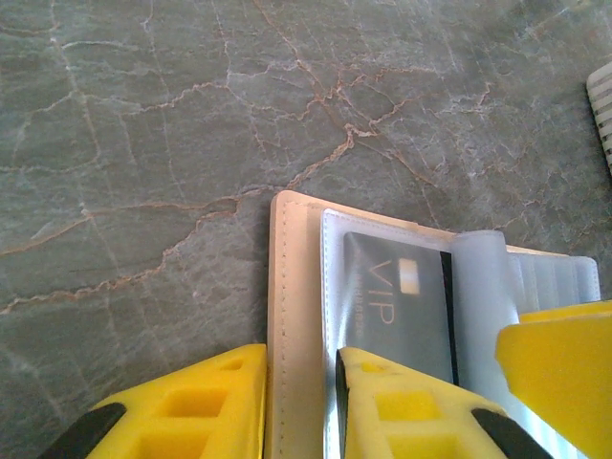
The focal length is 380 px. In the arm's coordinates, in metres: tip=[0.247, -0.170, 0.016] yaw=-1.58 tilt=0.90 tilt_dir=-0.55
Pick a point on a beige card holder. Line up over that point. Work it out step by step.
Beige card holder: pixel (296, 394)
Spot straight below the gripper: (301, 369)
Offset right in the picture ≈ -0.001 m
Offset up in the picture ≈ -0.006 m
Picture right, in the arm's axes = (cos(yaw), sin(yaw)) = (cos(-1.58), sin(-1.58)) = (-0.009, -1.000)
Picture up, in the arm's axes = (-sin(yaw), cos(yaw)) = (1.000, -0.009)
Move = offset right * picture right + offset up * picture up = -0.001 * (-0.009, -1.000) + (-0.006) * (1.000, -0.009) = (-0.006, 0.001) m
New position = tip + move = (0.247, -0.170) + (-0.006, 0.001) = (0.241, -0.169) m
Length of the move = sqrt((-0.006)^2 + 0.001^2) = 0.006 m
Already lined up (within 0.02 m)? 0.006 < 0.02, so yes
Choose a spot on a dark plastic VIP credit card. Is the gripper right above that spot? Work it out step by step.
Dark plastic VIP credit card: pixel (398, 282)
Spot straight below the gripper: (301, 369)
Offset right in the picture ≈ 0.036 m
Offset up in the picture ≈ 0.024 m
Picture right, in the arm's axes = (cos(yaw), sin(yaw)) = (cos(-1.58), sin(-1.58)) = (-0.009, -1.000)
Picture up, in the arm's axes = (-sin(yaw), cos(yaw)) = (1.000, -0.009)
Move = offset right * picture right + offset up * picture up = 0.036 * (-0.009, -1.000) + 0.024 * (1.000, -0.009) = (0.024, -0.036) m
New position = tip + move = (0.247, -0.170) + (0.024, -0.036) = (0.271, -0.206) m
Length of the move = sqrt(0.024^2 + (-0.036)^2) = 0.043 m
Lined up (within 0.02 m)? 0.043 >= 0.02, so no
